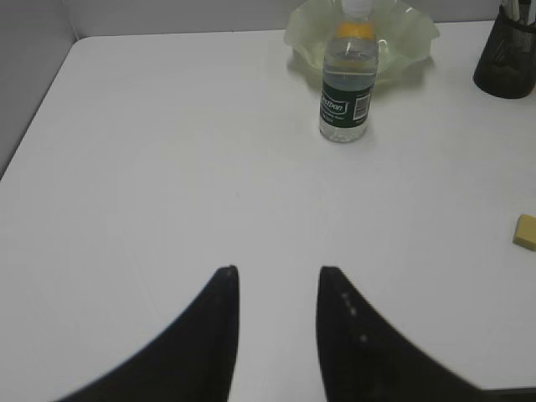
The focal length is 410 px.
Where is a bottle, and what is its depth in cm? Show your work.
Position in the image: (348, 79)
Opposite edges: (322, 68), (376, 73)
Span in the image = √((376 − 322)² + (73 − 68)²) = 54 px
Real span ≈ 5.8 cm
Depth = focal length × real span ÷ span in the image = 410 × 5.8 ÷ 54 = 44.0 cm
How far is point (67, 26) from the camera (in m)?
0.652
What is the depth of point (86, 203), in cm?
44.6
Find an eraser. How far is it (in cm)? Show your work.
Position in the image: (524, 233)
Opposite edges: (524, 214), (524, 248)
Span in the image = 248 − 214 = 34 px
Real span ≈ 3.4 cm
Depth = focal length × real span ÷ span in the image = 410 × 3.4 ÷ 34 = 41.0 cm
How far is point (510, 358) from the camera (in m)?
0.331
